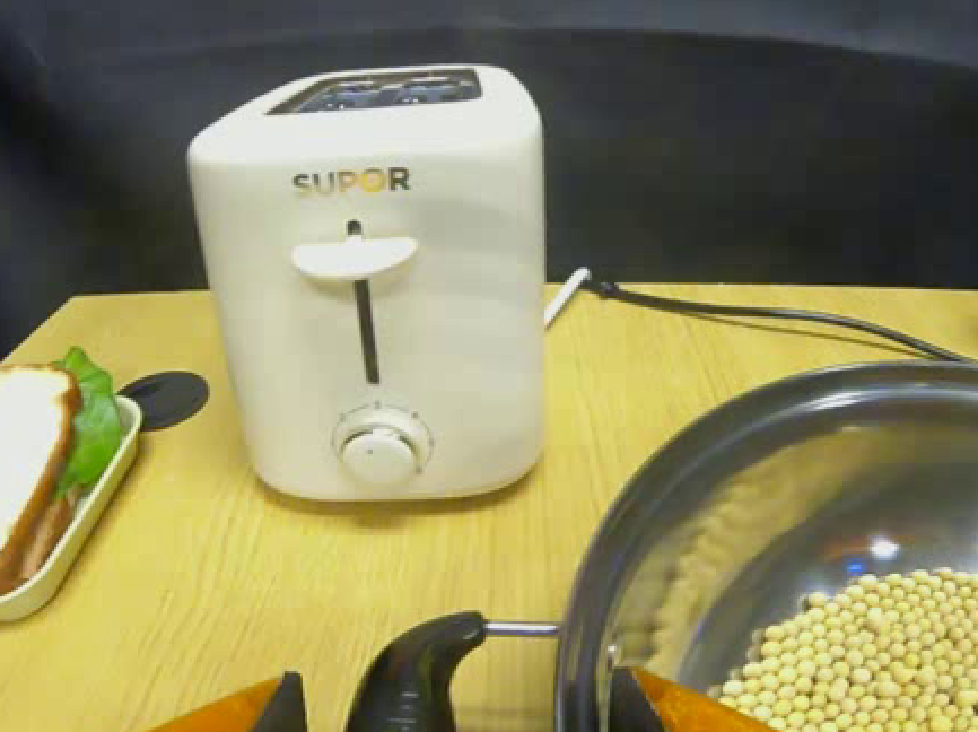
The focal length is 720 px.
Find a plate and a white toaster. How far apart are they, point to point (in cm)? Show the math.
Plate: pixel (7, 604), depth ≈ 19.6 cm
White toaster: pixel (373, 272), depth ≈ 20.4 cm
Difference across the image ≈ 17.5 cm
Depth difference = 20.4 − 19.6 = 0.8 cm
Distance = √(difference across the image² + depth difference²) = √(17.5² + 0.8²) = 17.5 cm
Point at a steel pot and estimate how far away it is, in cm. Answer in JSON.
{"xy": [956, 464], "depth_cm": 20.7}
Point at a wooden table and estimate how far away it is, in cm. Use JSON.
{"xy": [211, 577], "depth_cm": 23.3}
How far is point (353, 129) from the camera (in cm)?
20.1
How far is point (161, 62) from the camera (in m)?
0.437
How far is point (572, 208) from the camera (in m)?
0.516
